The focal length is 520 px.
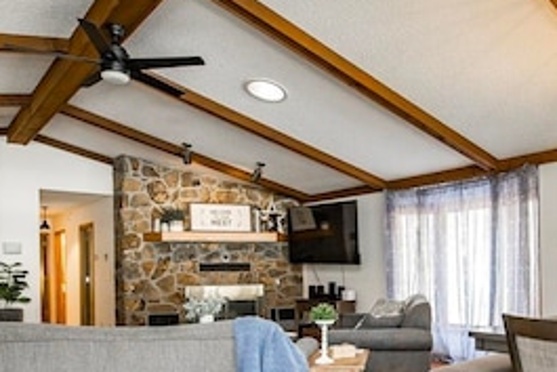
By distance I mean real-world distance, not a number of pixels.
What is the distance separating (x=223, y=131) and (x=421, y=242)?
2708mm

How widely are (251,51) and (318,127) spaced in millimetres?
1319

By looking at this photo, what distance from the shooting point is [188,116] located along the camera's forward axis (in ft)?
19.8

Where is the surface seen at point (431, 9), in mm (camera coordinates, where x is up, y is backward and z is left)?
(1069, -3333, -982)

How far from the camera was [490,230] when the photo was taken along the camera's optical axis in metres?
5.47

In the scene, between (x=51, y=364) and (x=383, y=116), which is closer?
(x=51, y=364)

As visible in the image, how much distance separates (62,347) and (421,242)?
14.5ft

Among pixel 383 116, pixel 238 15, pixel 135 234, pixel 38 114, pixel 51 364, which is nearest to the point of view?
pixel 51 364

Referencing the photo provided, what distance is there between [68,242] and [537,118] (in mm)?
8211

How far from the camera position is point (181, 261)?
770cm

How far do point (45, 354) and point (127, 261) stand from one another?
425 centimetres

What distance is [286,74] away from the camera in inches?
181

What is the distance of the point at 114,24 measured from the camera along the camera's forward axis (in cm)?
377

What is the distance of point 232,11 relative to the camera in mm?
3669

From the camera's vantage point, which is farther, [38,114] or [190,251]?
[190,251]

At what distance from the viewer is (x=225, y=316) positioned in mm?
7215

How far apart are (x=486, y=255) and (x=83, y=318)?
21.5ft

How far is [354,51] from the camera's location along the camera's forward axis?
393cm

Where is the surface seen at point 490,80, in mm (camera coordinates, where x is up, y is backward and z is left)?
(781, -3941, -1642)

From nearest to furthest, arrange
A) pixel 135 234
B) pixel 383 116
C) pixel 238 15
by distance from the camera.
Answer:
pixel 238 15
pixel 383 116
pixel 135 234

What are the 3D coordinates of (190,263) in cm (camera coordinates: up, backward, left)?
(-118, -774, 121)

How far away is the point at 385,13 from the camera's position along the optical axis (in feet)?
11.4

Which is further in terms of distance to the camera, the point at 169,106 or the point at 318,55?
the point at 169,106
